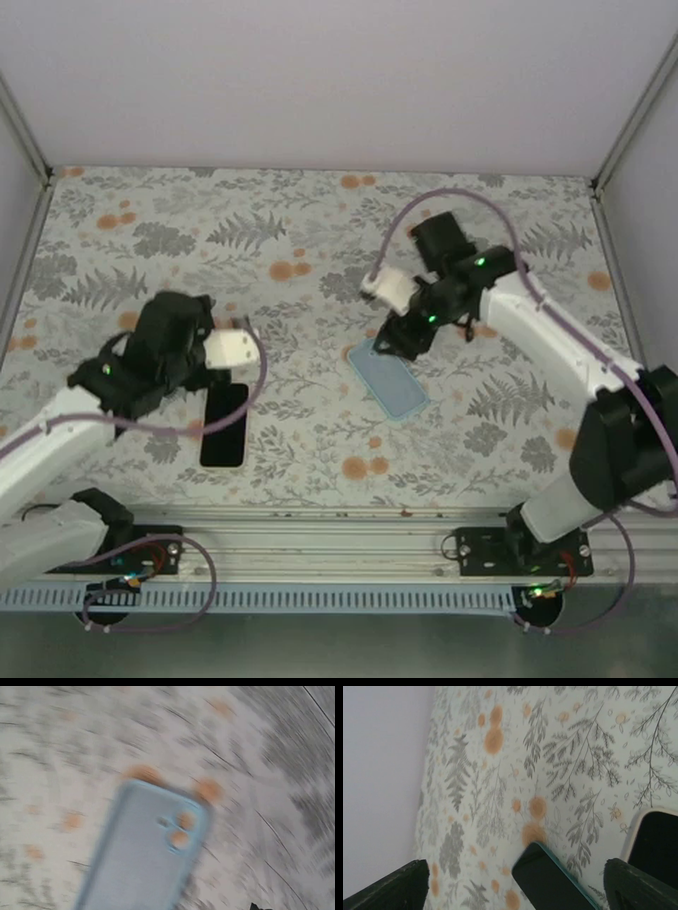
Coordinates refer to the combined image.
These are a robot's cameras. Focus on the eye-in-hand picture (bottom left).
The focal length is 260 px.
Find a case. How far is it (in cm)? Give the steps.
Location: (140, 870)
Endpoints: (92, 857), (180, 893)
Span in pixels = sqrt((180 - 92)**2 + (893 - 857)**2) = 95 px
Real span ~ 8.2 cm
Depth = focal length * real span / span in pixels = 260 * 8.2 / 95 = 22.4 cm
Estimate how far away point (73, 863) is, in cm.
22.8
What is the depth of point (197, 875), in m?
0.213
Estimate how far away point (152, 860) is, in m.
0.216
